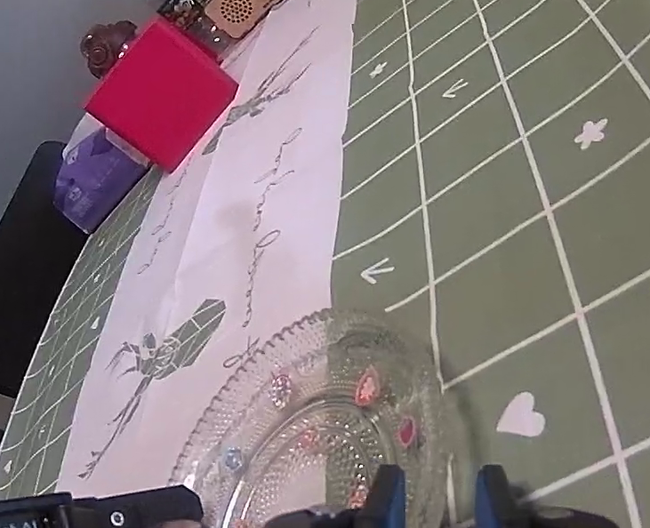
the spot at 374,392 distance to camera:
216 millimeters
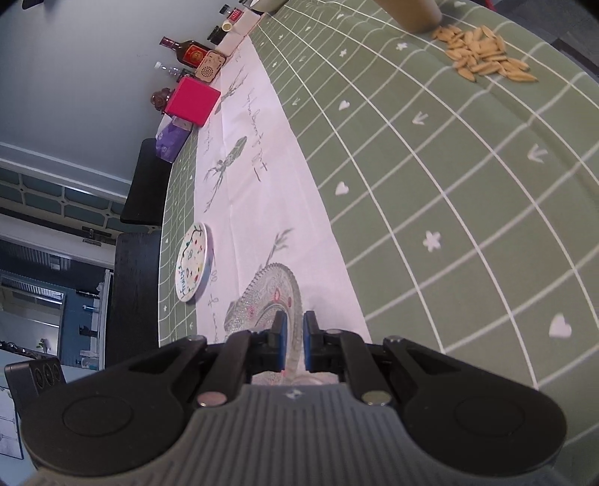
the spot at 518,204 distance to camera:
131 millimeters
